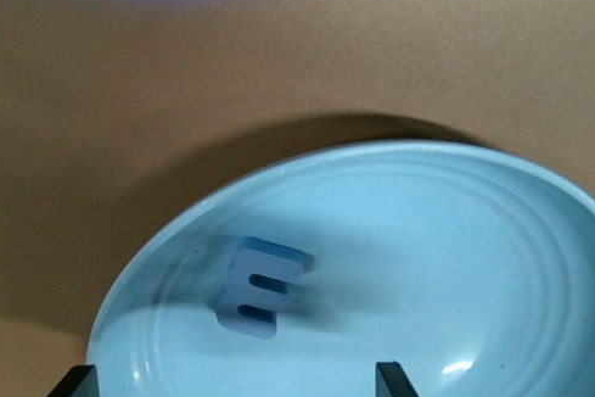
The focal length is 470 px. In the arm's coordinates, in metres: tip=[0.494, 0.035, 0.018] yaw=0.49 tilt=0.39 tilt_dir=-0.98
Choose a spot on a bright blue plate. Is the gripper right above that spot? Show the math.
Bright blue plate: pixel (462, 268)
Spot straight below the gripper: (238, 328)
Offset right in the picture ≈ 0.084 m
Offset up in the picture ≈ 0.024 m
Picture right, in the arm's axes = (cos(yaw), sin(yaw)) = (cos(0.49), sin(0.49)) = (0.882, 0.471)
Picture up, in the arm's axes = (-sin(yaw), cos(yaw)) = (-0.471, 0.882)
Move = offset right × picture right + offset up × picture up = 0.084 × (0.882, 0.471) + 0.024 × (-0.471, 0.882) = (0.063, 0.061) m
Goal = tip + move = (0.494, 0.035) + (0.063, 0.061) = (0.557, 0.096) m
Length of the move = √(0.063² + 0.061²) = 0.088 m
Lined up (within 0.02 m)? 0.088 ≥ 0.02, so no
